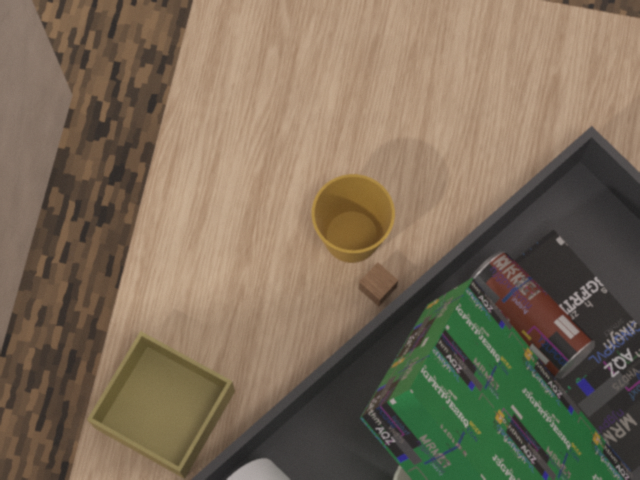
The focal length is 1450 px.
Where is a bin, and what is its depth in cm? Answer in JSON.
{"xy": [162, 404], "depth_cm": 148.1}
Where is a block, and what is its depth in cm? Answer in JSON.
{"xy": [378, 284], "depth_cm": 149.1}
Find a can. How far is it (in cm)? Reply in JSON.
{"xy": [534, 315], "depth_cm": 142.4}
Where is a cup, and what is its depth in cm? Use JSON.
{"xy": [353, 216], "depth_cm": 153.9}
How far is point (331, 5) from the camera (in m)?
1.618
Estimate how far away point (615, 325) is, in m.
1.473
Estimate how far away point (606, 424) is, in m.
1.443
